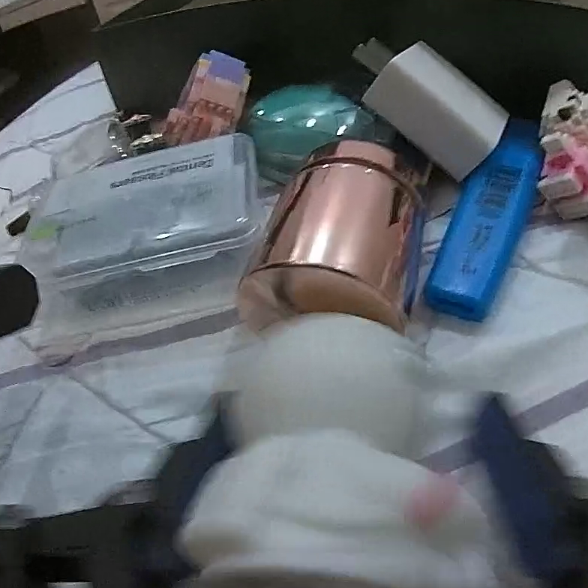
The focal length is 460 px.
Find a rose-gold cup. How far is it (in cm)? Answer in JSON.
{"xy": [337, 246], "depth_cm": 11.3}
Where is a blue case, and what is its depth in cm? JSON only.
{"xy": [487, 231], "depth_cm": 14.4}
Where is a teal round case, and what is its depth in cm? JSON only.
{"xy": [300, 126], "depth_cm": 17.4}
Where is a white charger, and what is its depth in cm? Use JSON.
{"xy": [435, 111], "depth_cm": 15.9}
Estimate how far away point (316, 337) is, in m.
0.095
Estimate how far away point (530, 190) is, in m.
0.156
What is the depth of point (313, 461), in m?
0.072
